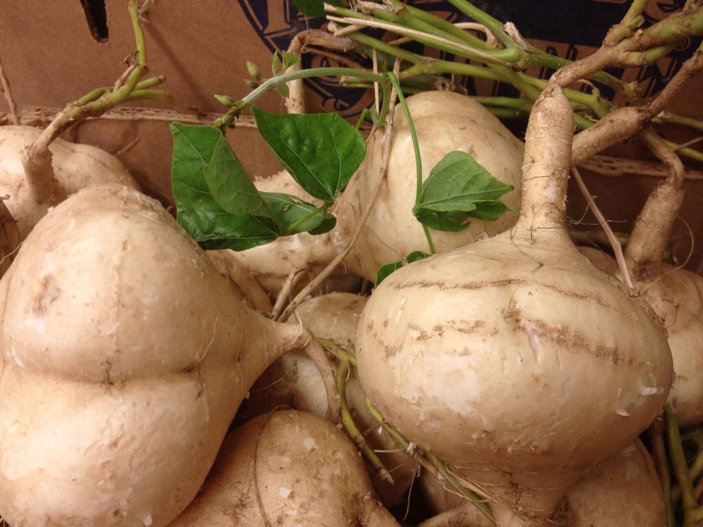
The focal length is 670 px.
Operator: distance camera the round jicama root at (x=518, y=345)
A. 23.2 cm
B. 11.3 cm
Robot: A
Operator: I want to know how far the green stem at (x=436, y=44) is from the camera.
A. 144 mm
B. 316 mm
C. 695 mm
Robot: B
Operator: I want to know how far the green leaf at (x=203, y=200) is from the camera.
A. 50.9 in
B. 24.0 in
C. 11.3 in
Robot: C
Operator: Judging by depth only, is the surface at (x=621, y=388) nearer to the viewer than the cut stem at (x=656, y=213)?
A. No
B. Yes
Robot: B
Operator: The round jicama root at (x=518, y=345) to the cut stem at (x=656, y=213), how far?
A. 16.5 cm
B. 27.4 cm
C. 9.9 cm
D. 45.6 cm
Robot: A
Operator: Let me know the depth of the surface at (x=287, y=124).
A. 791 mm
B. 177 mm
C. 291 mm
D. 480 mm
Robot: C
